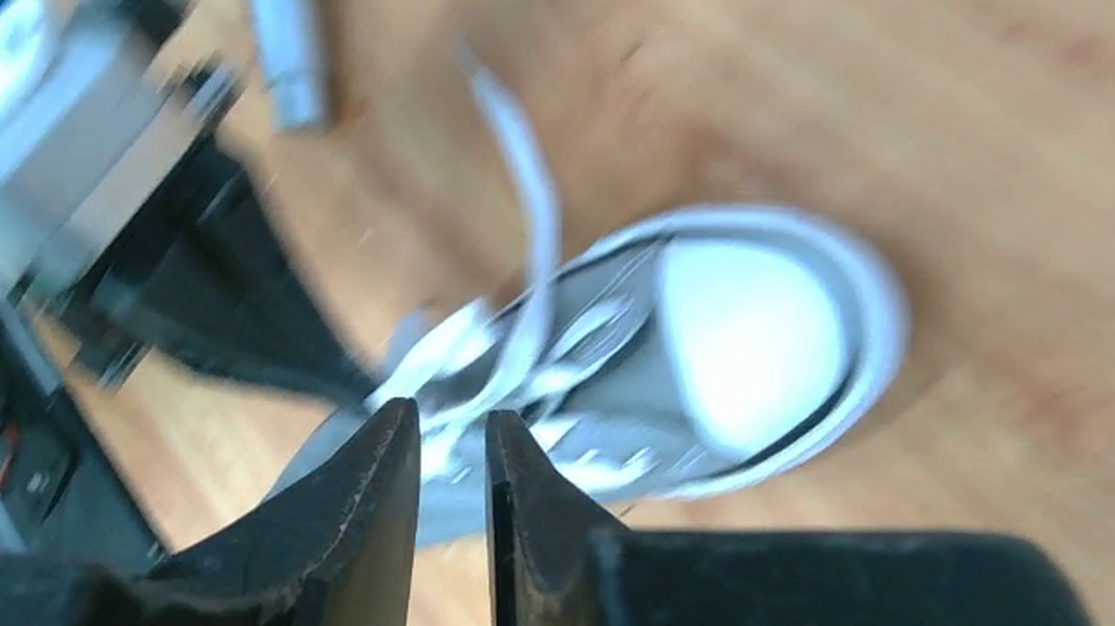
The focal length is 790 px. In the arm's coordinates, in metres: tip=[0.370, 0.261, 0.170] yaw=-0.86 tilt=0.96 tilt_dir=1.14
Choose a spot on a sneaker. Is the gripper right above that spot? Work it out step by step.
Sneaker: pixel (691, 354)
Spot straight below the gripper: (646, 370)
Error right in the picture: about 0.014 m
Error up in the picture: about 0.005 m
Picture right, in the arm's axes = (cos(yaw), sin(yaw)) = (cos(-0.86), sin(-0.86)) = (0.652, -0.758)
Picture up, in the arm's axes = (-sin(yaw), cos(yaw)) = (0.758, 0.652)
Move = error right * picture right + error up * picture up = 0.014 * (0.652, -0.758) + 0.005 * (0.758, 0.652) = (0.013, -0.007) m
Target = tip + move = (0.370, 0.261) + (0.013, -0.007) = (0.383, 0.254) m
Distance to move = sqrt(0.013^2 + (-0.007)^2) = 0.015 m
Lined up (within 0.02 m)? 0.015 < 0.02, so yes
